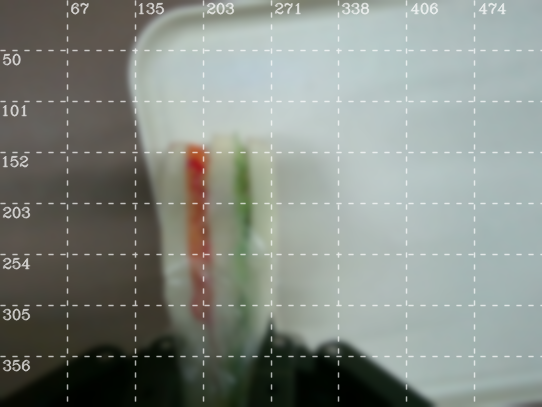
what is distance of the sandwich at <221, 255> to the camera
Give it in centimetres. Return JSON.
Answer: {"result_cm": 12.1}
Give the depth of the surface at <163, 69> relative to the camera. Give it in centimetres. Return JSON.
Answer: {"result_cm": 18.1}
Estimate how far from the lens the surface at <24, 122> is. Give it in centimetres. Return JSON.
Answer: {"result_cm": 18.5}
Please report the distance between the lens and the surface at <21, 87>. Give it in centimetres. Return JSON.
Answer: {"result_cm": 18.1}
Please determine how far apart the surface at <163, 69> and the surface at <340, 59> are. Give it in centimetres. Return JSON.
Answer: {"result_cm": 9.9}
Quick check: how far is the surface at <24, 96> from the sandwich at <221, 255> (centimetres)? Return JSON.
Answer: {"result_cm": 15.6}
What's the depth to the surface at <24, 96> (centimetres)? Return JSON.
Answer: {"result_cm": 18.2}
